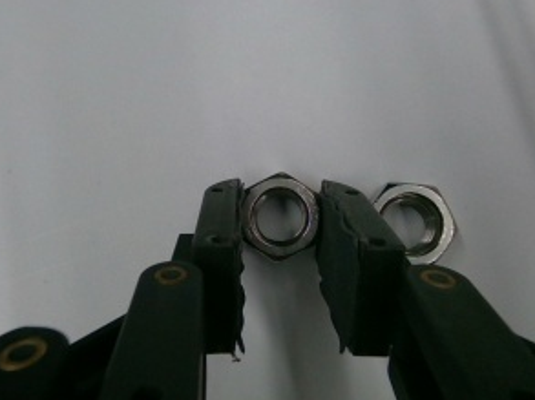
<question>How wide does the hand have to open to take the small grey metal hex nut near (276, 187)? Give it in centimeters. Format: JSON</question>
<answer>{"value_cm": 1.8}</answer>
